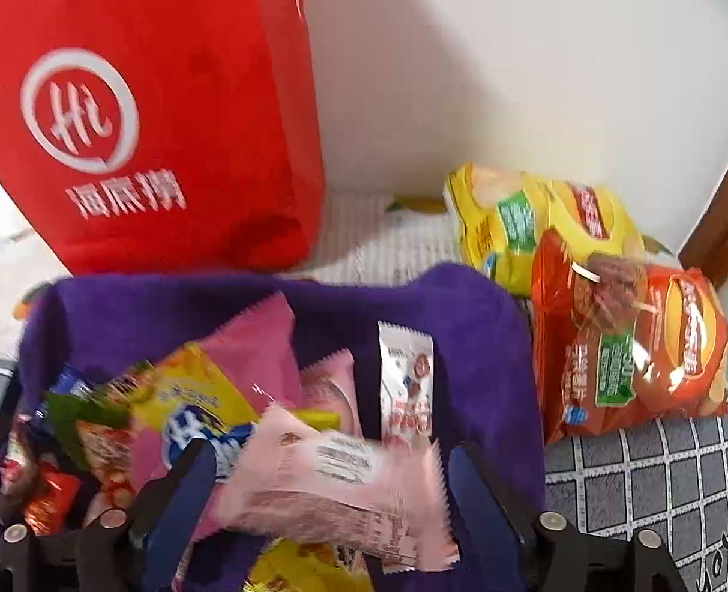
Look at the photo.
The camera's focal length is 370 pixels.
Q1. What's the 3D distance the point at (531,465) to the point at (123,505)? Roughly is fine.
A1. 7 inches.

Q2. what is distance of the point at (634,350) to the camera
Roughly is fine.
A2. 7 inches.

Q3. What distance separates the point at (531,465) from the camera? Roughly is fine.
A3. 6 inches.

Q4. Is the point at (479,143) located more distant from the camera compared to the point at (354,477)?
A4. Yep.

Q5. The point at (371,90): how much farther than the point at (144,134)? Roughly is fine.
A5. 4 inches.

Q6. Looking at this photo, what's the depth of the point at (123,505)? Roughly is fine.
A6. 5 inches.

